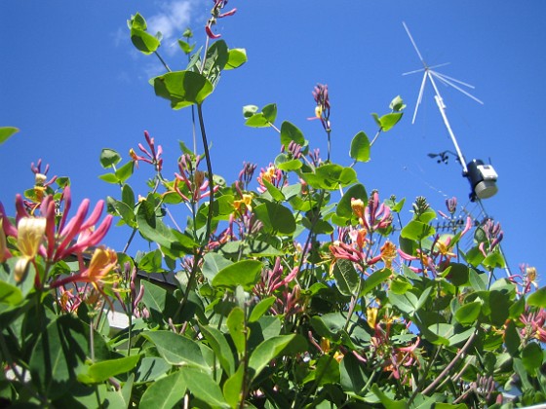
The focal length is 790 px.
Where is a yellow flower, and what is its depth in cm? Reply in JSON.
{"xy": [28, 242], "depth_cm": 47.5}
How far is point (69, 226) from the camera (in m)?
0.50
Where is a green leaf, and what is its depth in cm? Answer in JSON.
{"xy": [58, 356], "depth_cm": 49.6}
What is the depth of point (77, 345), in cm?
50.1
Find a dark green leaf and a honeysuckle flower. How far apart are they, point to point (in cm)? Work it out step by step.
Dark green leaf: pixel (176, 349), depth ≈ 57.4 cm
Honeysuckle flower: pixel (93, 270), depth ≈ 51.4 cm
Difference across the image ≈ 7.8 cm
Depth difference = 57.4 − 51.4 = 6.0 cm
Straight-line distance = √(difference across the image² + depth difference²) = √(7.8² + 6.0²) = 9.8 cm
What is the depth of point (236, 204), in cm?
72.1
